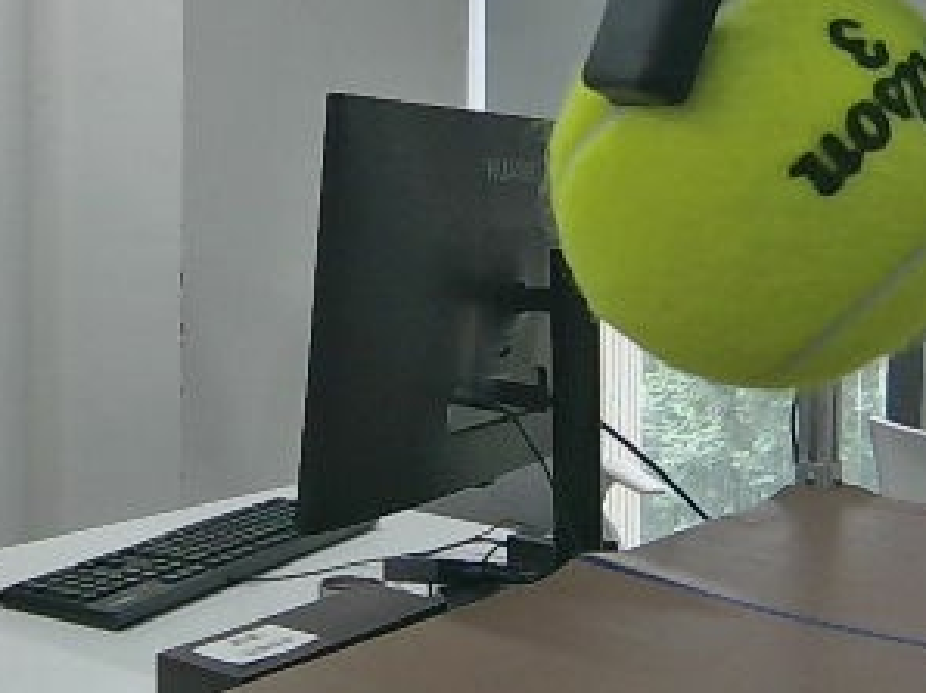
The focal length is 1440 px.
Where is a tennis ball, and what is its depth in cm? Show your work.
Pixel: (772, 231)
Edge pixels: (699, 78), (893, 349)
Size in pixels = √((893 − 699)² + (349 − 78)²) = 333 px
True size ≈ 5.0 cm
Distance = focal length × true size ÷ size in pixels = 1440 × 5.0 ÷ 333 = 21.6 cm
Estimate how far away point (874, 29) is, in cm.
21.1
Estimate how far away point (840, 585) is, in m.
1.023
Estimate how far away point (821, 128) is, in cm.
20.3
